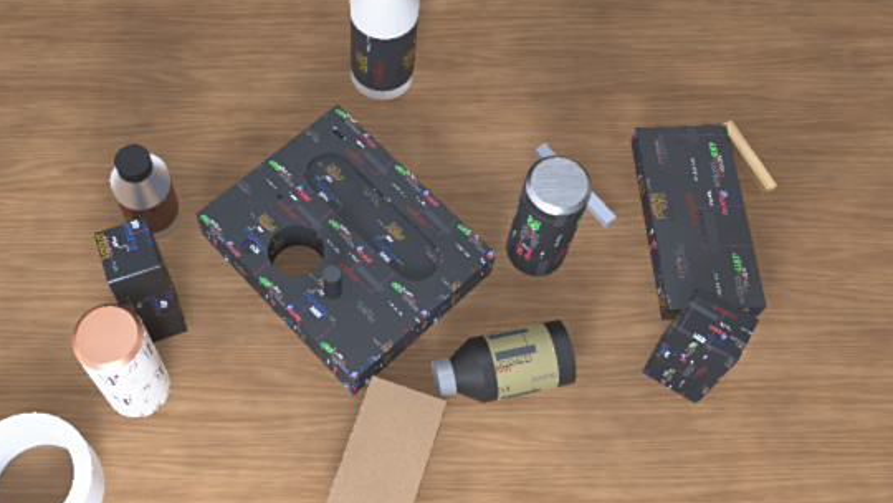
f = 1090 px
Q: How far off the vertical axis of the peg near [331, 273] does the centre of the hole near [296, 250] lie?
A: 4.9 cm
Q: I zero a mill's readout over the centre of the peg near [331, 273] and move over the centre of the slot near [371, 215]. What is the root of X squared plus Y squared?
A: 7.9 cm
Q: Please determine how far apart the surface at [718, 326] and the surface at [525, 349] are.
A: 15.2 cm
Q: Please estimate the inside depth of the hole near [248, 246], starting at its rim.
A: 0.4 cm
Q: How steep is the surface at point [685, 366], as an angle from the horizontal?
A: 90 deg
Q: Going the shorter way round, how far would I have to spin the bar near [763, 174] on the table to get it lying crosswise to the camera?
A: 64 deg
